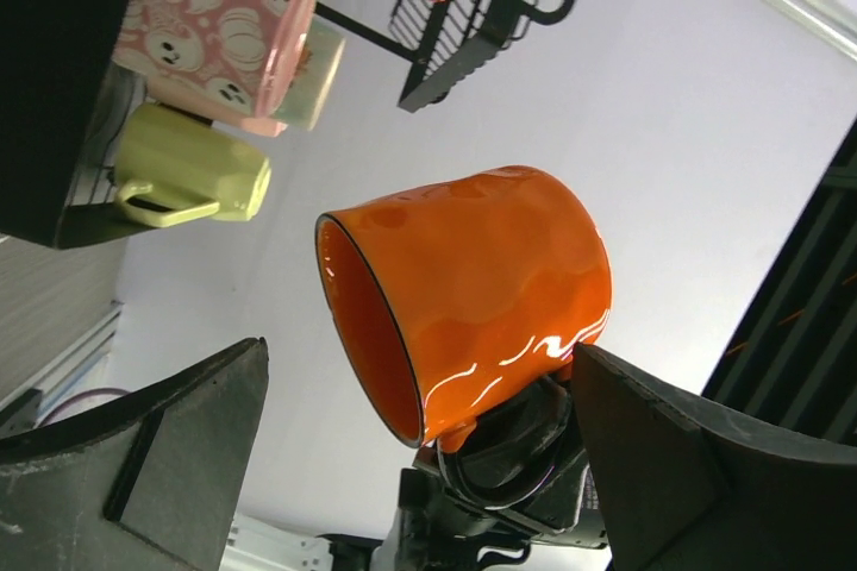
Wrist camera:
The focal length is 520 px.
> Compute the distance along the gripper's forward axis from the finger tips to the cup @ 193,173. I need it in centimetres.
Around 26.6 centimetres.
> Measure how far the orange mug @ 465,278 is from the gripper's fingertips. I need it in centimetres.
Around 2.7 centimetres.
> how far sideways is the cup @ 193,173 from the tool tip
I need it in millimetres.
Left 191 millimetres.
